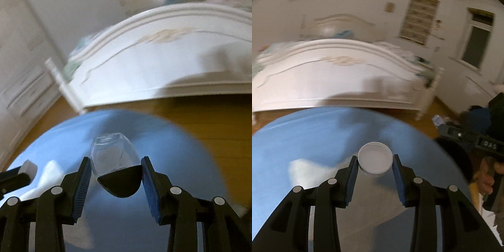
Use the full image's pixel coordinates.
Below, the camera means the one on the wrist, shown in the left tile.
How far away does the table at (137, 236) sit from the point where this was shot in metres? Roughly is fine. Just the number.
0.14
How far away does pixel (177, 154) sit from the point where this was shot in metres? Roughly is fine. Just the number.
0.20
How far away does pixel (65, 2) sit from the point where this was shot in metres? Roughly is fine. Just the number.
1.84
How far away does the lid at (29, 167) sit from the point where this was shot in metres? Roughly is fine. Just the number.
0.18
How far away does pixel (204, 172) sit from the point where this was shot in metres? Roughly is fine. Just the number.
0.16
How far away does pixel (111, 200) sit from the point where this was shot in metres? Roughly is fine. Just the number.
0.19
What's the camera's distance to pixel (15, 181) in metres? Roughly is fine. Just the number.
0.14
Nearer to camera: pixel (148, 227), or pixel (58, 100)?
pixel (148, 227)
